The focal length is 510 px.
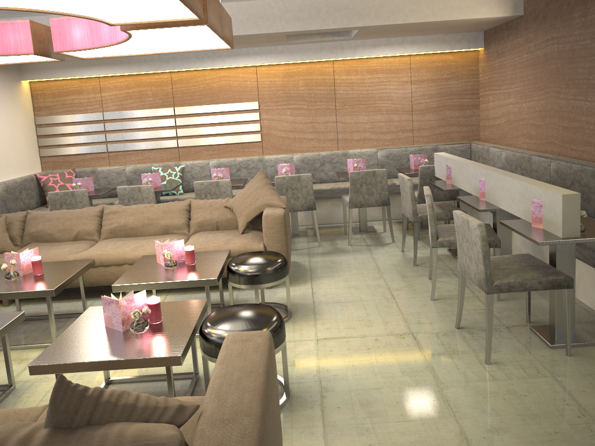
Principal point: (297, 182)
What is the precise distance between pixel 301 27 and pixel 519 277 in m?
3.35

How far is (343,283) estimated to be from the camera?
13.6ft

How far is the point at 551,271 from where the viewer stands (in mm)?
2757

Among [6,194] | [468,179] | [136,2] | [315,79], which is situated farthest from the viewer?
[315,79]

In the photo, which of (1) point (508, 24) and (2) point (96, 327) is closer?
(2) point (96, 327)

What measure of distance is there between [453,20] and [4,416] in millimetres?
4895

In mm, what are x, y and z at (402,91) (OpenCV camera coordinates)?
(1323, -1150, 6478)

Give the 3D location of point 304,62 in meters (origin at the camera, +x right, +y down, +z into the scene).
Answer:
(0.09, -1.50, 6.42)

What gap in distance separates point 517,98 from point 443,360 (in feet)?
11.6

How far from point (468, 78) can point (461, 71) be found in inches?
5.2

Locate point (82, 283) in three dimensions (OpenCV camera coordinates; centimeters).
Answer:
(-158, 74, 377)

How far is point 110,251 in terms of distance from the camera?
409cm

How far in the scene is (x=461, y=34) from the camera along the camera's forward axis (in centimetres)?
620

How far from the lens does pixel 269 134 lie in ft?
21.5

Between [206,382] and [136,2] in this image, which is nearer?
[136,2]

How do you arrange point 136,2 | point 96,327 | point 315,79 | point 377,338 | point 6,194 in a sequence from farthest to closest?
point 315,79
point 6,194
point 377,338
point 96,327
point 136,2

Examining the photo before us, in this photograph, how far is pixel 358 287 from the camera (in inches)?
158

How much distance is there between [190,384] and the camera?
8.86 ft

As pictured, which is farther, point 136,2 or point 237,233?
point 237,233

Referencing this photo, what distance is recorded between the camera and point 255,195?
170 inches

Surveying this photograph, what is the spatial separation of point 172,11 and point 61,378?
1.71 meters

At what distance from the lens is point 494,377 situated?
2603 mm

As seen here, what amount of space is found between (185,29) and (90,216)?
2330 mm
